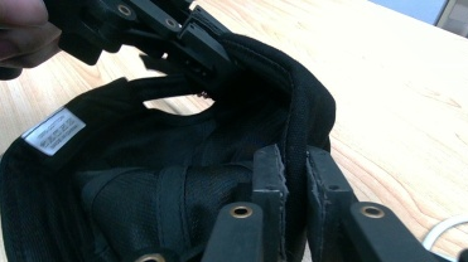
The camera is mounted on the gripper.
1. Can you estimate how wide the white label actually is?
approx. 18 millimetres
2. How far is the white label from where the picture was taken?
approx. 186 millimetres
